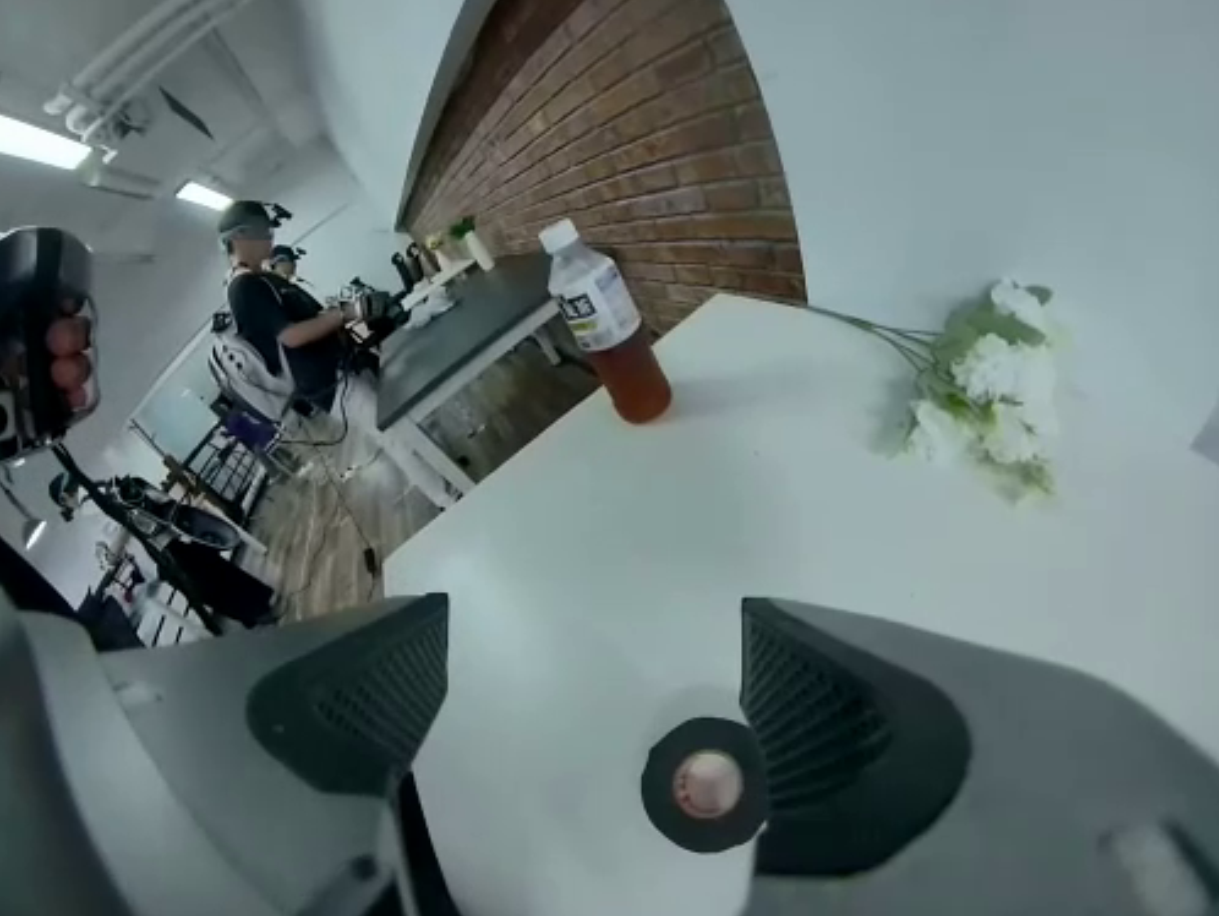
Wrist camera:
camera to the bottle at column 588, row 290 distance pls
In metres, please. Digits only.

0.290

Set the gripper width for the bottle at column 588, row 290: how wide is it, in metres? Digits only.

0.058

